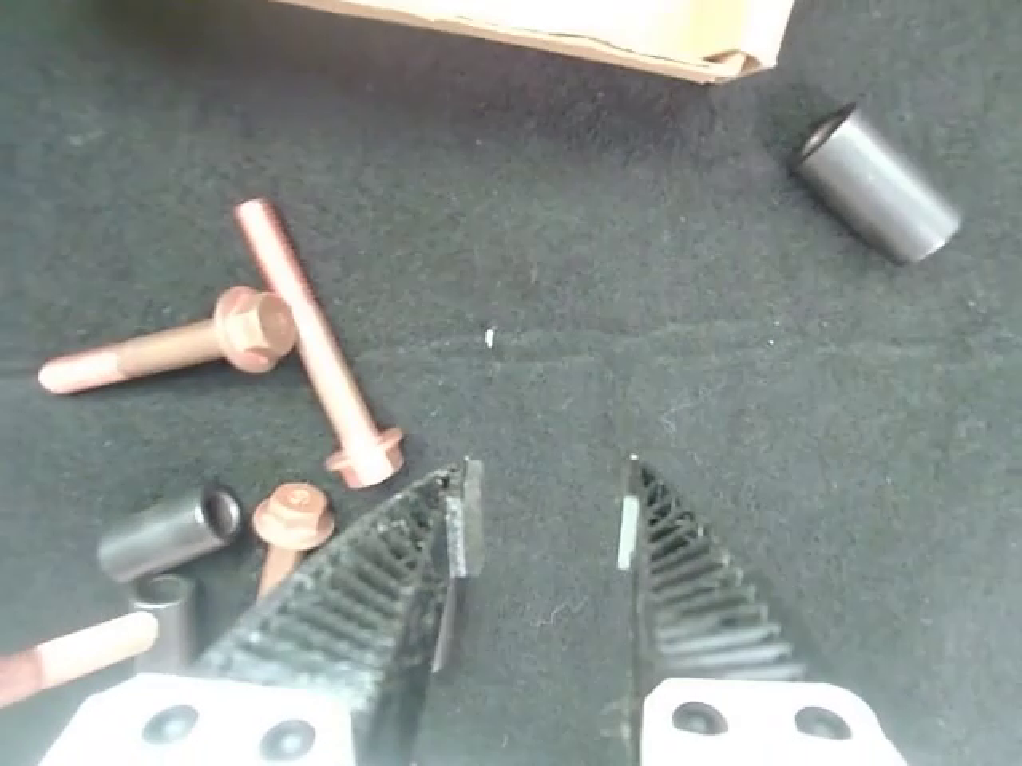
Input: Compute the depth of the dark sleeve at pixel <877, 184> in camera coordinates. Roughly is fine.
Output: I'd estimate 16 cm.
